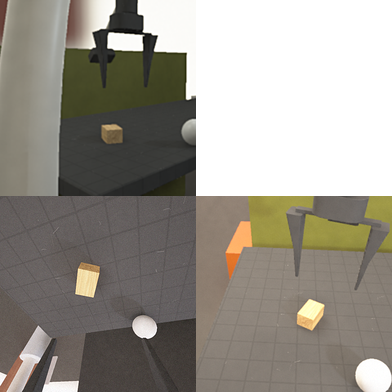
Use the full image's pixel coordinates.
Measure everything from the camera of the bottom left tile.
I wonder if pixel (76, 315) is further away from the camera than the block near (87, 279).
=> Yes.
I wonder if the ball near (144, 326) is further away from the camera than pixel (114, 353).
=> No.
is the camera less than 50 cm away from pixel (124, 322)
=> Yes.
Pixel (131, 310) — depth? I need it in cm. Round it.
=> 26 cm.
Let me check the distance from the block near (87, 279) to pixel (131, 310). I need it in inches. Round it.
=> 6 in.
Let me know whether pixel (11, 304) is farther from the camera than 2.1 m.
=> No.
